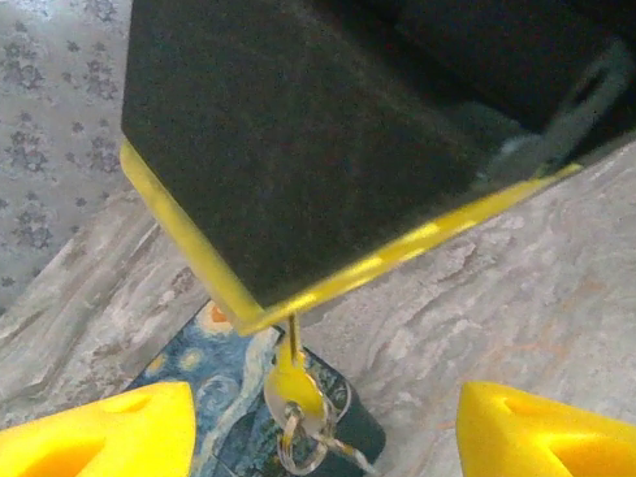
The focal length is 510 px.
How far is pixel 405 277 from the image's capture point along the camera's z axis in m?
0.39

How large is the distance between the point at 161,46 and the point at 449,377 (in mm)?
307

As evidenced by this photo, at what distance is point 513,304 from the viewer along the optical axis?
343mm

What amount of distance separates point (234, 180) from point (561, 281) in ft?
1.08

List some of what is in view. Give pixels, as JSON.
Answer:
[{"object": "brass key", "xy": [291, 385]}, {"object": "wire ring", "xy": [303, 437]}]

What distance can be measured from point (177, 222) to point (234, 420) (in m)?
0.24

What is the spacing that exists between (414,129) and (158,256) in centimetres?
49.3

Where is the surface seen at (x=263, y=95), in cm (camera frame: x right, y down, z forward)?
(-0.6, -1.6, 5.5)

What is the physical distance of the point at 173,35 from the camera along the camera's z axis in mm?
62

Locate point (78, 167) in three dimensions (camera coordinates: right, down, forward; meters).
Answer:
(-0.274, -0.082, 0.580)

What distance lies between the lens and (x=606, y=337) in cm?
30.9

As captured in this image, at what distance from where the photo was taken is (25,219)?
549 millimetres

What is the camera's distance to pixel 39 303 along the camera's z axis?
0.53 m

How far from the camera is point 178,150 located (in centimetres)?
6.7

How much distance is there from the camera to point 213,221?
0.07 meters

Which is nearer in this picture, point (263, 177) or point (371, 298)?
point (263, 177)

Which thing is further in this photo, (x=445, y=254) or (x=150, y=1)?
(x=445, y=254)

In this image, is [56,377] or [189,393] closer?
[189,393]
